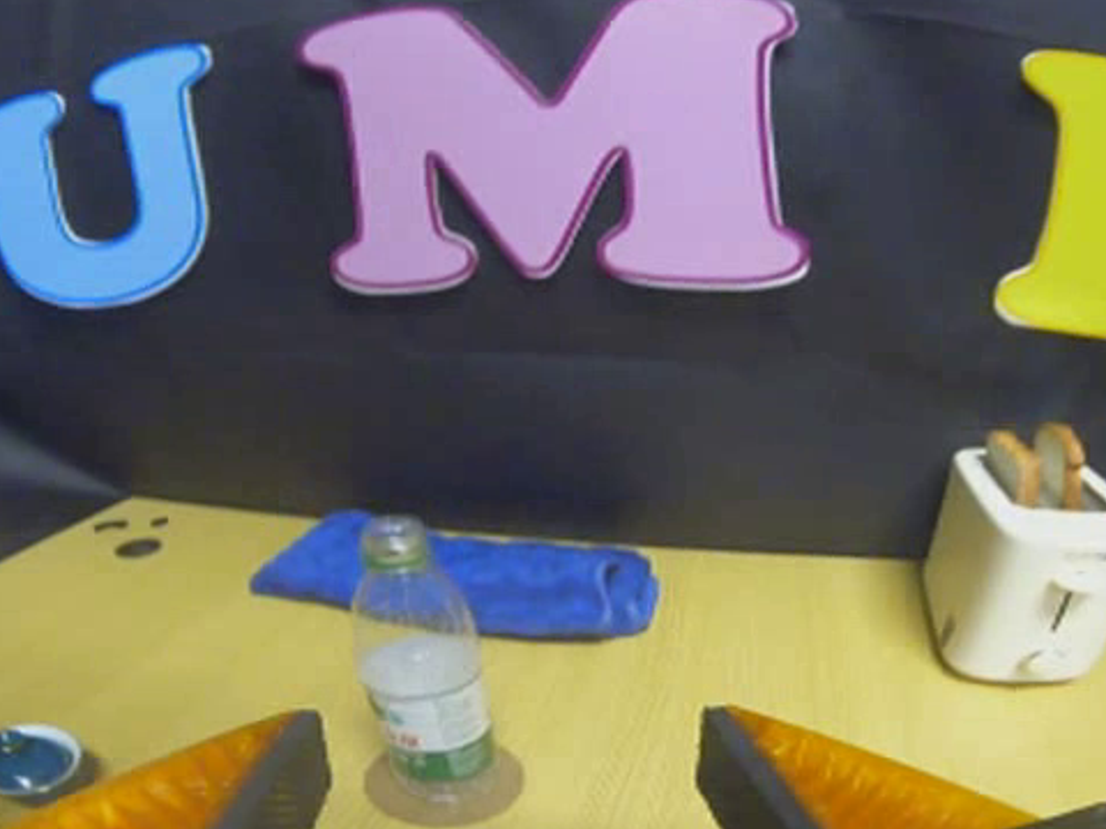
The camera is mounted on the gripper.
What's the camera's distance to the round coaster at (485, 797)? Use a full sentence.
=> The z-distance from the camera to the round coaster at (485, 797) is 40.3 centimeters.
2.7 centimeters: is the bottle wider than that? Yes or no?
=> yes
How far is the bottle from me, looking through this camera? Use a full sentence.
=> The distance from the camera to the bottle comes out to 32.9 centimeters.
